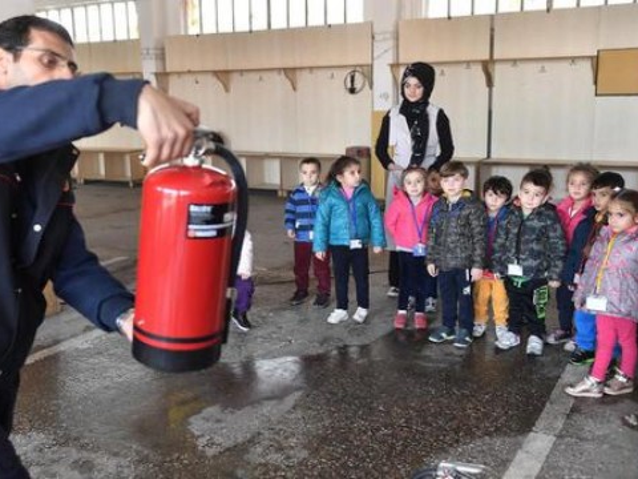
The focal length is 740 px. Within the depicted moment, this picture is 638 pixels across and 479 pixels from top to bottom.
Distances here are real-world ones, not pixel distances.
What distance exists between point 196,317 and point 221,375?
2761mm

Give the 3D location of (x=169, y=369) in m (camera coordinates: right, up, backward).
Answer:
(-0.36, -0.31, -1.74)

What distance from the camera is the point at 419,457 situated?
343cm

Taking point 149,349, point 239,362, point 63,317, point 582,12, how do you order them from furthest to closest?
point 582,12 → point 63,317 → point 239,362 → point 149,349

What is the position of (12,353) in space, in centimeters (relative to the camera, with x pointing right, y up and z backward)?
(-76, -28, -179)

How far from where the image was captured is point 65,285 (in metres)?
2.07

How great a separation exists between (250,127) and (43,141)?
1166 centimetres

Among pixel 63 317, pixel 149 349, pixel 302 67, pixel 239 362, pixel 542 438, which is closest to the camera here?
pixel 149 349

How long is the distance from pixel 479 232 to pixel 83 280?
10.5 ft

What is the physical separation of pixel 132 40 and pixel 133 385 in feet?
34.5

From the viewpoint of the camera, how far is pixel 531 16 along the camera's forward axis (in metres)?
10.0

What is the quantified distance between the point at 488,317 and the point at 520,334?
0.44 m

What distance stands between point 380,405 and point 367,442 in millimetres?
465

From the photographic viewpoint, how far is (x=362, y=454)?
3.45m

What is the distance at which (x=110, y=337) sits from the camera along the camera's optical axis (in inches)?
203

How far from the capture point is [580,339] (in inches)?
181

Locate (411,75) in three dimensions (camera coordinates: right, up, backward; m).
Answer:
(0.71, 1.26, -5.70)

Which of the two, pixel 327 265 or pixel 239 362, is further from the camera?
pixel 327 265

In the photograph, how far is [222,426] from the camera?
3736 millimetres

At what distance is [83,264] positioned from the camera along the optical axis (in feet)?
6.87

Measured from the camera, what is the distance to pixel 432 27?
415 inches

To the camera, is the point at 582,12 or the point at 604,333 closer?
the point at 604,333

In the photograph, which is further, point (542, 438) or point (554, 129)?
point (554, 129)
